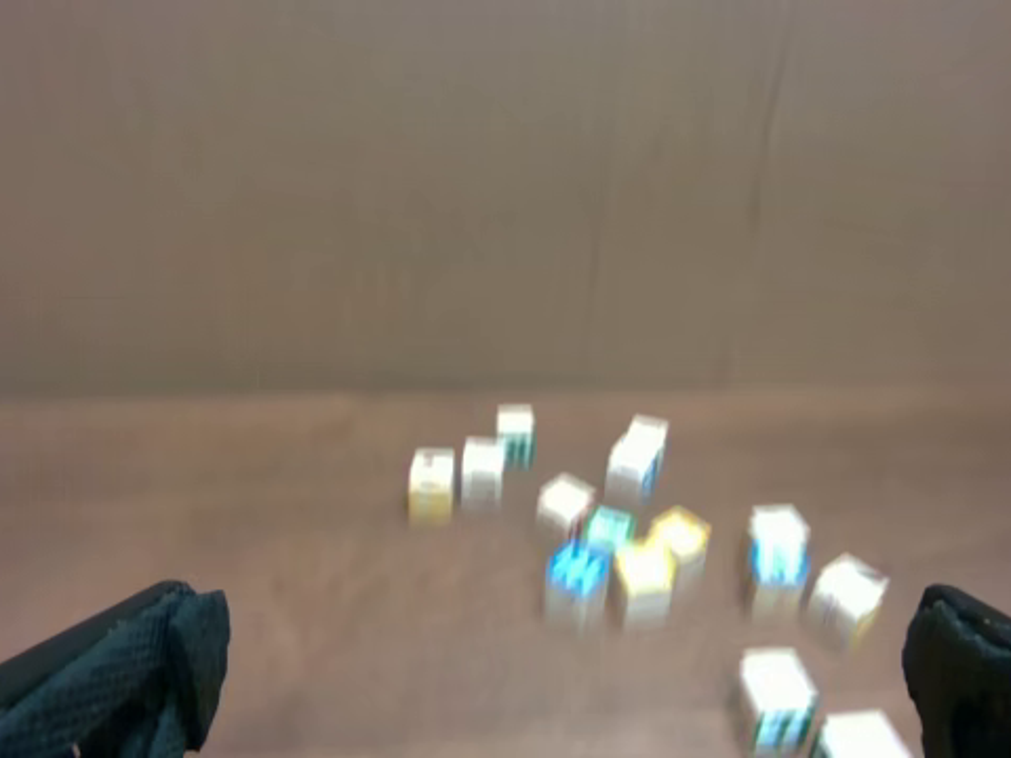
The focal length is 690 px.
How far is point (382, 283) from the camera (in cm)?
63.6
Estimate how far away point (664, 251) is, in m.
0.649
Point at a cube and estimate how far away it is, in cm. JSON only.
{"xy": [432, 466], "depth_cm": 50.7}
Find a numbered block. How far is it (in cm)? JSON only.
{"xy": [843, 603], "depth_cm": 40.7}
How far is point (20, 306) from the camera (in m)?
0.624
